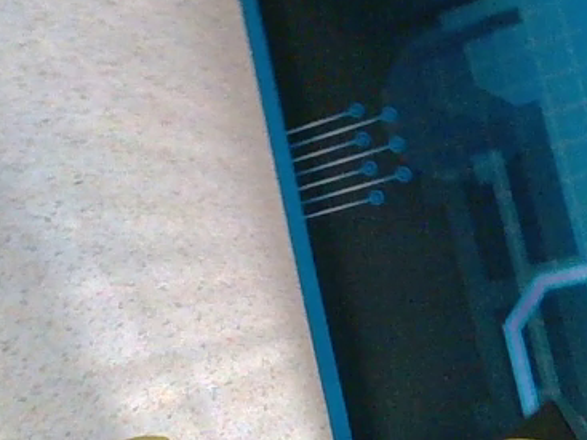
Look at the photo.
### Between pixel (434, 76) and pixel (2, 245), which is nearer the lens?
pixel (2, 245)

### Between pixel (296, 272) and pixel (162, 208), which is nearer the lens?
pixel (162, 208)

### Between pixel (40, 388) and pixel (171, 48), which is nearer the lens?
pixel (40, 388)

